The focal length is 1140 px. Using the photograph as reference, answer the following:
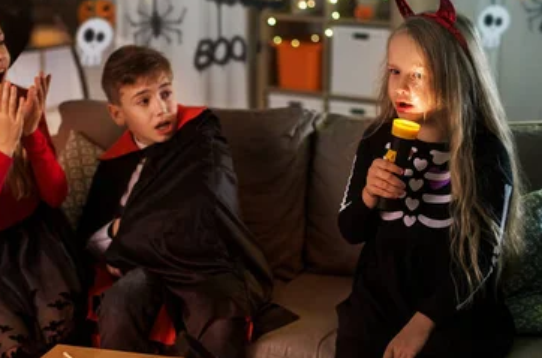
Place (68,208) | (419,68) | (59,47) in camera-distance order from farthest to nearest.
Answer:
(59,47) > (68,208) > (419,68)

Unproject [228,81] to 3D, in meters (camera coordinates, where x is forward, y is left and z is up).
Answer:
(5.56, 0.21, 0.47)

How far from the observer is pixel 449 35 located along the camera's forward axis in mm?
2415

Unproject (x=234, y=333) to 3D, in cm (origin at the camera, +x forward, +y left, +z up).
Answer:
(253, 8, -34)

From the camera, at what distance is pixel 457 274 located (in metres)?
2.38

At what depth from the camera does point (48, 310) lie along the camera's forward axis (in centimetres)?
260

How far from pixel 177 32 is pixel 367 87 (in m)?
0.93

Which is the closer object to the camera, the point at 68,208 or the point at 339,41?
the point at 68,208

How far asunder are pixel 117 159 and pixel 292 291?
21.6 inches

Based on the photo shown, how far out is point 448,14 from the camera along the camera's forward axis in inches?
96.4

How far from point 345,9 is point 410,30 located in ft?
10.4

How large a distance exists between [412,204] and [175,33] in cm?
309

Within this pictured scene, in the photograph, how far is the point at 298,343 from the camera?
2.54 m

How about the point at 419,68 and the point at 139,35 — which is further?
the point at 139,35

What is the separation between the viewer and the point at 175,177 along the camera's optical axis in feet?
8.86

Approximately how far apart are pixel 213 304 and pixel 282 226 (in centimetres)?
45

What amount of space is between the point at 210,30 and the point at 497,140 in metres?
3.13

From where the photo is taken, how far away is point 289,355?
8.29ft

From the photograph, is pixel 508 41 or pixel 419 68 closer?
pixel 419 68

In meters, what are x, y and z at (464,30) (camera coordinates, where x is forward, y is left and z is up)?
(2.48, -0.42, 0.32)

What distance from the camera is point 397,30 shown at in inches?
96.0

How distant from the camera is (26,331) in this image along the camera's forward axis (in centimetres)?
259

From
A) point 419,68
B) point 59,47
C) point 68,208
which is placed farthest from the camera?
point 59,47
